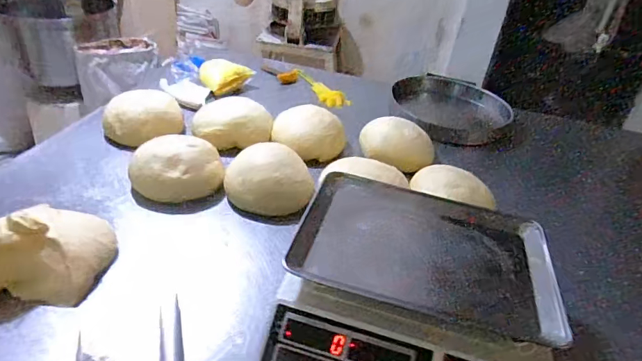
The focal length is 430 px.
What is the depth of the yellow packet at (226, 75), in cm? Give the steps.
Edges: (198, 72), (255, 72)
Real size ≈ 14.9 cm
Size in pixels = 255 - 198 = 57 px
Depth = focal length * real size / size in pixels = 430 * 14.9 / 57 = 112.4 cm
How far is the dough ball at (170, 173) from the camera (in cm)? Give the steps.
Edges: (127, 169), (224, 169)
Real size ≈ 17.1 cm
Size in pixels = 224 - 127 = 97 px
Depth = focal length * real size / size in pixels = 430 * 17.1 / 97 = 75.8 cm
